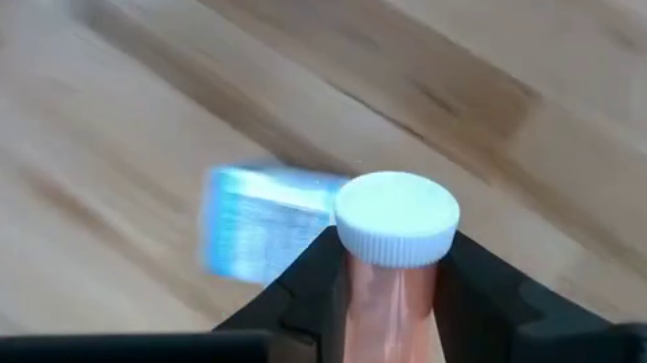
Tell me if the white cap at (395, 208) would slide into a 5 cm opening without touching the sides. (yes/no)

yes

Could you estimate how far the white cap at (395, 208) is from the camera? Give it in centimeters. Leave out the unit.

8.9

